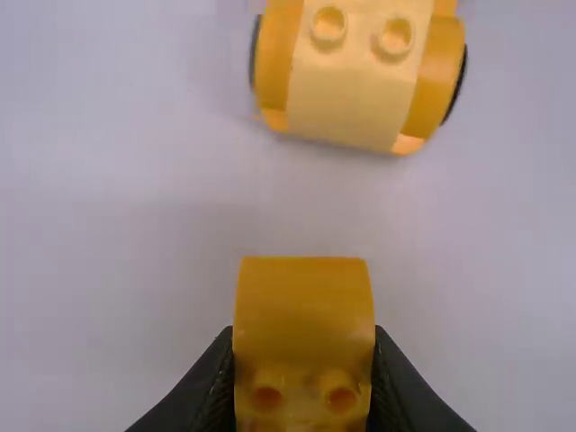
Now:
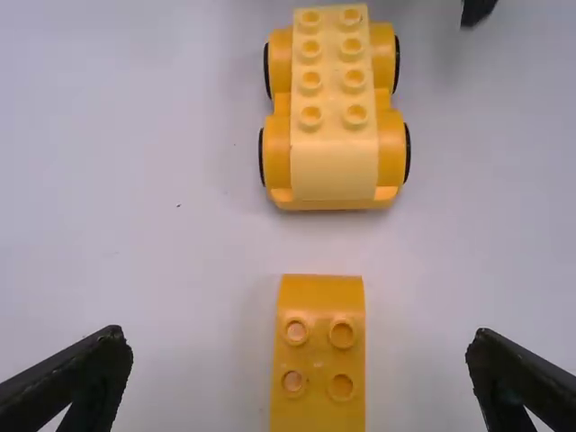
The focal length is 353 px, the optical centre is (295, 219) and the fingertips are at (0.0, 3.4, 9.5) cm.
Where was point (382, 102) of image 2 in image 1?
[443, 5]
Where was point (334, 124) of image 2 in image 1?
[360, 44]
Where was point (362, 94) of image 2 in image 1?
[413, 0]
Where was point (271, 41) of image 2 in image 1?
out of view
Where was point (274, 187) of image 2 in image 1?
[264, 107]
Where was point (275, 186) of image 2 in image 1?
[266, 106]
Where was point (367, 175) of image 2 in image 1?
[390, 121]
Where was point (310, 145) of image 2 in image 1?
[320, 69]
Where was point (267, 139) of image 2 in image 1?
[264, 37]
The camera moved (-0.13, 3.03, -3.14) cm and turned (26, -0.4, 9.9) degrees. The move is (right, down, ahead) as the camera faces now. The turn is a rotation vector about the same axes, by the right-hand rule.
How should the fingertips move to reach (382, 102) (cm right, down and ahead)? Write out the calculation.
In image 1: (443, 5)
Lens distortion: small
Corrected for the turn = (443, 5) rotated by (-26, 0.4, -9.9) degrees = (403, 168)
Parallax in y = 168 - 102 = 66 px
Pixels from centre = 168 - 219 = -51 px
Depth = (focal length × move down - pixels from centre × move ahead) / parallax = (353 × 3.03 - (-51) × (-3.14)) / 66 = (1069.59 - 160.14) / 66 = 909.45 / 66 = 13.8 cm
Right of the camera = (x - centre x) × depth / focal length = (382 - 295) × 13.8 / 353 = 3.4 cm
Down from the camera = (y - centre y) × depth / focal length = (102 - 219) × 13.8 / 353 = -4.6 cm
Offset = (right, down, depth) - fingertips = (3.4, -4.6, 13.8) - (0.0, 3.4, 9.5) = (3.4, -8.0, 4.3) cm
Between the fingers? no
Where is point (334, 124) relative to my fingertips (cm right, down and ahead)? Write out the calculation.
In image 1: (360, 44)
Lens distortion: small
Corrected for the turn = (360, 44) rotated by (-26, 0.4, -9.9) degrees = (341, 208)
Parallax in y = 208 - 124 = 84 px
Pixels from centre = 208 - 219 = -11 px
Depth = (focal length × move down - pixels from centre × move ahead) / parallax = (353 × 3.03 - (-11) × (-3.14)) / 84 = (1069.59 - 34.54) / 84 = 1035.05 / 84 = 12.3 cm
Right of the camera = (x - centre x) × depth / focal length = (334 - 295) × 12.3 / 353 = 1.4 cm
Down from the camera = (y - centre y) × depth / focal length = (124 - 219) × 12.3 / 353 = -3.3 cm
Offset = (right, down, depth) - fingertips = (1.4, -3.3, 12.3) - (0.0, 3.4, 9.5) = (1.4, -6.7, 2.8) cm
Between the fingers? no
